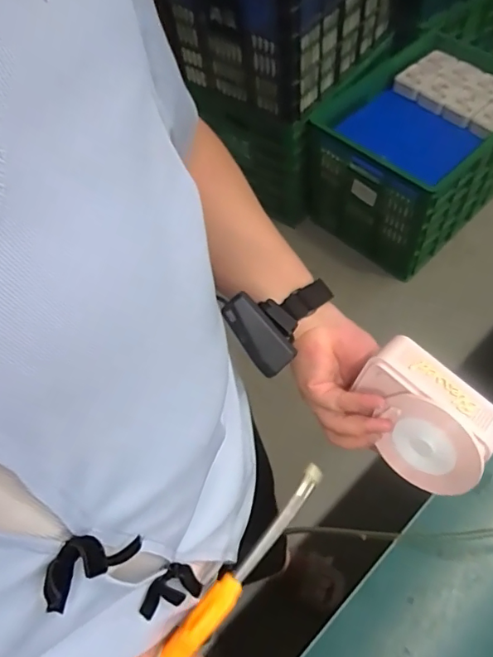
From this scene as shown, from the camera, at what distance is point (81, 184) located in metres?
0.221

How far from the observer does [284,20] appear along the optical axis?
4.128 ft

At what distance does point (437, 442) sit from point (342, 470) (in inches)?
38.18

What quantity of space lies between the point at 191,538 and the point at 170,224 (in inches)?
8.35

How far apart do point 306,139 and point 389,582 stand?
4.298 feet

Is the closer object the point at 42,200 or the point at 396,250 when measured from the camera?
the point at 42,200

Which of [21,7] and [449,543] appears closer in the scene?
[21,7]

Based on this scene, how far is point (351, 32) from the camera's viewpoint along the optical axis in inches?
58.75

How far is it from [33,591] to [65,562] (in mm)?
20

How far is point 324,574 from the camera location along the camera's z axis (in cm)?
114.9

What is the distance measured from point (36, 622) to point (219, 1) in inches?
57.47

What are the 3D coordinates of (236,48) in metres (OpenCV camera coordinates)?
(-0.012, -0.751, 1.427)

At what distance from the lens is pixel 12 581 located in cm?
22.1

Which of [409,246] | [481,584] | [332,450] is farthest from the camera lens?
[409,246]

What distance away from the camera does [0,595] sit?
0.720 ft

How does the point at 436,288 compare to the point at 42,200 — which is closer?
the point at 42,200

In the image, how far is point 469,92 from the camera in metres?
1.545

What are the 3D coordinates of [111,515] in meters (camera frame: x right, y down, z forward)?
(-0.063, 0.092, 0.242)

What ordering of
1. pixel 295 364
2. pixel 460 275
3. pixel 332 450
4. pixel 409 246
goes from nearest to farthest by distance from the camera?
pixel 295 364
pixel 332 450
pixel 409 246
pixel 460 275

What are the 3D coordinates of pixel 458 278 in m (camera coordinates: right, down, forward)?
(0.789, -0.177, 1.759)

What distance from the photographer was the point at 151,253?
0.821 feet

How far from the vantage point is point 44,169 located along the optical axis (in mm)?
209

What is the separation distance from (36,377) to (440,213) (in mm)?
1479
